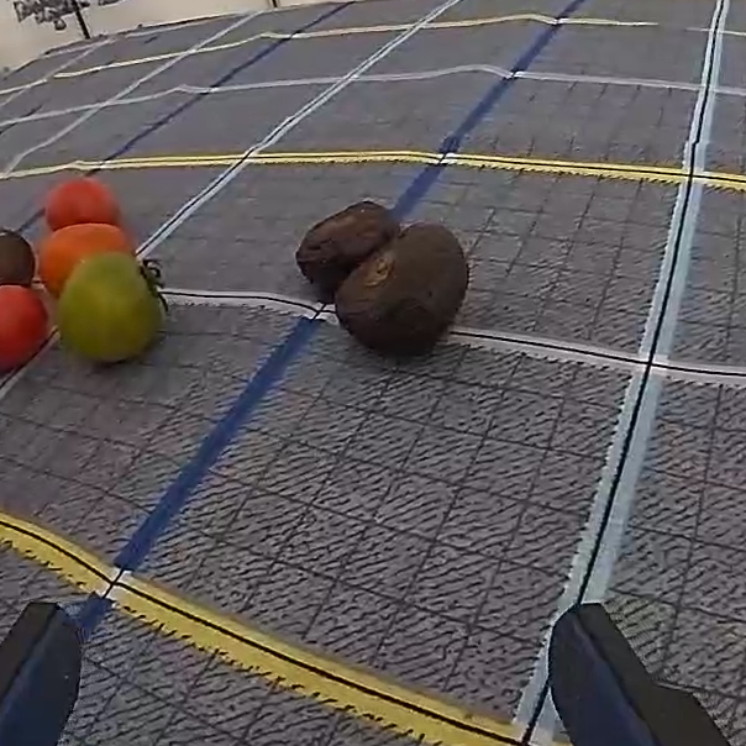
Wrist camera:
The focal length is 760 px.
If the dark wrinkled fruit at (355,234) were picked up and set down at the orange-red tomato at (5,324), it would have traveled across the image to the left.
Moving the dark brown fruit at (403,295) over to the orange-red tomato at (5,324) requires a horizontal shift in the frame to the left.
